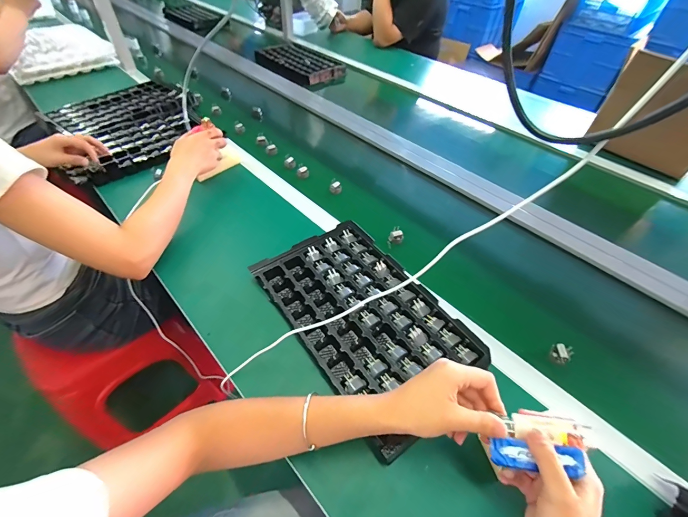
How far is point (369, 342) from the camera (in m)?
0.488
